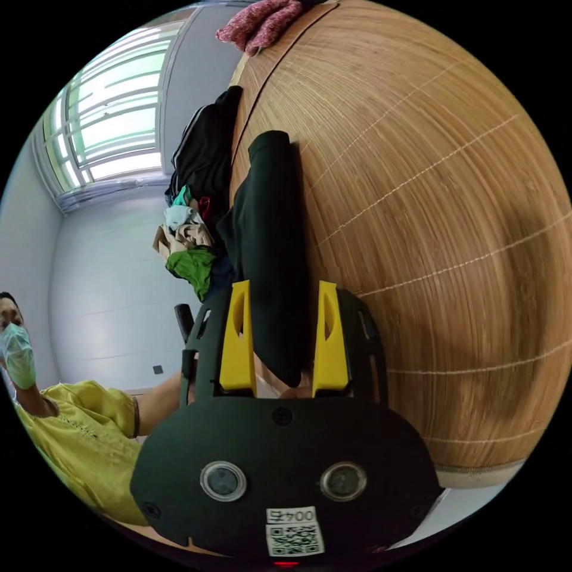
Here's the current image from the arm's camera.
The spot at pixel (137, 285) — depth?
Looks like 59.5 inches.
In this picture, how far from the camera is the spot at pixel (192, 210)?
About 22.2 inches.
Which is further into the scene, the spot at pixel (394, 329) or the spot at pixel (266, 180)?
The spot at pixel (266, 180) is further away.
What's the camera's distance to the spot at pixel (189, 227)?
23.7 inches, roughly.
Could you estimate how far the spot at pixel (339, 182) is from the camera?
The camera is 5.5 inches from the spot at pixel (339, 182).
